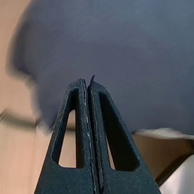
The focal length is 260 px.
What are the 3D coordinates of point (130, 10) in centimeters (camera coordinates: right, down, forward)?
(3.6, -9.4, 29.4)

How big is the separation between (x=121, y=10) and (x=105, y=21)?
0.020 meters

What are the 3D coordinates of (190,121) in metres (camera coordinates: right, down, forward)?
(0.119, 0.032, 0.356)

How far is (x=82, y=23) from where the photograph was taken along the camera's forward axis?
30.2 centimetres

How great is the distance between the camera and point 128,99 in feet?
1.090

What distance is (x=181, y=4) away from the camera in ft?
0.944

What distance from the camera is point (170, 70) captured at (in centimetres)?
31.1

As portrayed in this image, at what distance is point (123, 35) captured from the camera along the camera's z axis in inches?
11.75

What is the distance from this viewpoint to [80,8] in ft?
0.988

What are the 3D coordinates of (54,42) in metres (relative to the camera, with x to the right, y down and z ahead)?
(-0.053, -0.067, 0.318)

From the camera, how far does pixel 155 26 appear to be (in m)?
0.294

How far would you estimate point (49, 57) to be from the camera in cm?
32.7

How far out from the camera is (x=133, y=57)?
1.001ft
